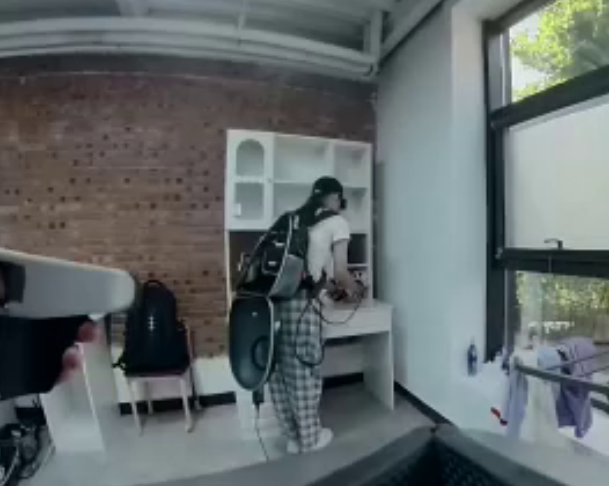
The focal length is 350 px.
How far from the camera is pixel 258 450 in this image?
1957mm

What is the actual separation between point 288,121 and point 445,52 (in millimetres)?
1341

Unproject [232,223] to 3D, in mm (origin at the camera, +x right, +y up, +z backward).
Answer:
(-472, 129, -2422)

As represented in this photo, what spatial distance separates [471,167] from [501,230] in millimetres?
408

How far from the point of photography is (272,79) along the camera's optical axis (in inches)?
109.56

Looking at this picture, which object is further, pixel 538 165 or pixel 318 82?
pixel 318 82

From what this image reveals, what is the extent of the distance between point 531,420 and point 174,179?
2.631 metres

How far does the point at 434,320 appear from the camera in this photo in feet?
6.569

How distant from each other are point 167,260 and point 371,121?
194.0 centimetres

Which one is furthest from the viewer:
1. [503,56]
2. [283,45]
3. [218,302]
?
[218,302]

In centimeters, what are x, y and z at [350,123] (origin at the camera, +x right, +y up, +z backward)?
(35.0, 100.2, -289.2)

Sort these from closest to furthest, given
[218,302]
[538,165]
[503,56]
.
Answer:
[538,165], [503,56], [218,302]

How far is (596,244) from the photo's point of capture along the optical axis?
3.804 ft

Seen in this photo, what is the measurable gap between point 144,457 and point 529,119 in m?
2.901

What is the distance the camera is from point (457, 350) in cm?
180.1

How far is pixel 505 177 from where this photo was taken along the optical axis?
1.755m

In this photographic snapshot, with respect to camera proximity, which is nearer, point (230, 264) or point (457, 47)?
point (457, 47)

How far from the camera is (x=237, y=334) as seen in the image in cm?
179.8

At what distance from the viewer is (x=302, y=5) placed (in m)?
2.466

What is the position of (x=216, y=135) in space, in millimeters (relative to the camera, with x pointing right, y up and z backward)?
(-677, 793, -2710)

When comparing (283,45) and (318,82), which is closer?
(283,45)

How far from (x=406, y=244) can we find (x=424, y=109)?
0.926 m

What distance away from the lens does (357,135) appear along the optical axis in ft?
9.514
